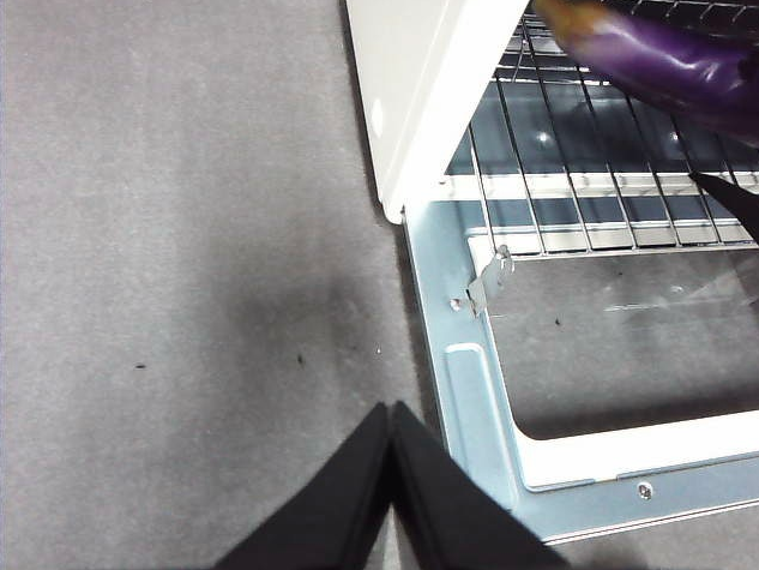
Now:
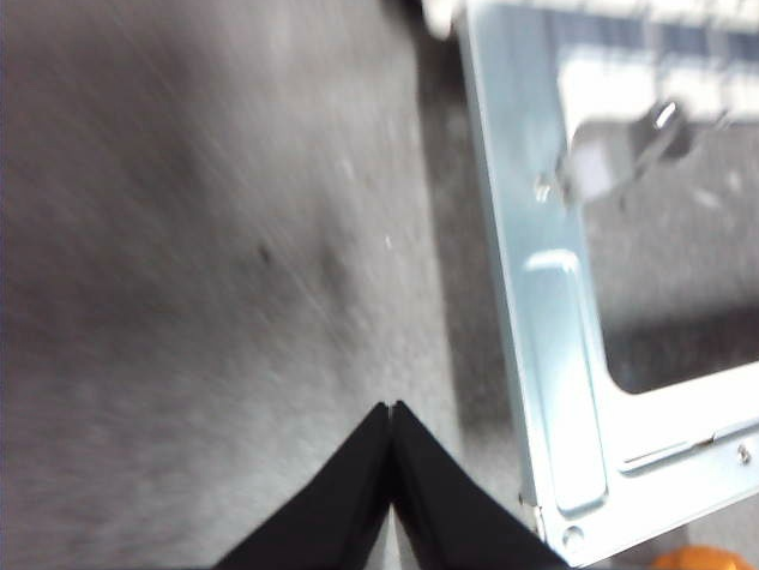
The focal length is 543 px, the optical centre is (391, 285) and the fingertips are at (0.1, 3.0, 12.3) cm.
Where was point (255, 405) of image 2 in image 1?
[291, 453]
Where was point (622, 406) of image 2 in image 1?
[529, 446]
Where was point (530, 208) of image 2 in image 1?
[449, 316]
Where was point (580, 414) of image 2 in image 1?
[491, 447]
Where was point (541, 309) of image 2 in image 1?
[458, 376]
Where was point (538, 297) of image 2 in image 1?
[456, 368]
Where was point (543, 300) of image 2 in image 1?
[460, 371]
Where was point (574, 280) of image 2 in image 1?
[483, 359]
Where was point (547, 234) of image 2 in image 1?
[461, 332]
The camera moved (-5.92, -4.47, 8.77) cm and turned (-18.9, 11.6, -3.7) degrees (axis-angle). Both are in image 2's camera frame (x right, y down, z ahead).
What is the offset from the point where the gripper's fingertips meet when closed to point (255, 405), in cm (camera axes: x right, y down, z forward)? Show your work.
In image 1: (291, 453)
Lens distortion: small
Corrected for the turn = (291, 453) rotated by (18.9, -11.6, 3.7) degrees = (172, 262)
Disparity in y = 262 - 405 = -143 px
Pixels from centre = 262 - 285 = -23 px
Depth = (focal length * move down - pixels from centre * move ahead) / disparity = (543 * (-4.47) - (-23) * 8.77) / (-143) = (-2427.21 - (-201.71)) / (-143) = -2225.5 / (-143) = 15.6 cm
Right of the camera = (x - centre x) * depth / focal length = (255 - 391) * 15.6 / 543 = -3.9 cm
Down from the camera = (y - centre y) * depth / focal length = (405 - 285) * 15.6 / 543 = 3.4 cm
From the fingertips = (right, down, depth) - fingertips = (-3.9, 3.4, 15.6) - (0.1, 3.0, 12.3) = (-4.0, 0.4, 3.3) cm
Would closing now pinch that exact spot? no
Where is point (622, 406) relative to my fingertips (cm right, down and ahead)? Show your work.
In image 1: (529, 446)
Lens distortion: small
Corrected for the turn = (529, 446) rotated by (18.9, -11.6, 3.7) degrees = (408, 265)
Disparity in x = 408 - 622 = -214 px
Pixels from centre = 408 - 391 = 17 px
Depth = (focal length * move right - pixels from centre * move ahead) / disparity = (543 * (-5.92) - 17 * 8.77) / (-214) = (-3214.56 - 149.09) / (-214) = -3363.65 / (-214) = 15.7 cm
Right of the camera = (x - centre x) * depth / focal length = (622 - 391) * 15.7 / 543 = 6.7 cm
Down from the camera = (y - centre y) * depth / focal length = (406 - 285) * 15.7 / 543 = 3.5 cm
From the fingertips = (right, down, depth) - fingertips = (6.7, 3.5, 15.7) - (0.1, 3.0, 12.3) = (6.6, 0.5, 3.4) cm
Would closing now pinch that exact spot? no
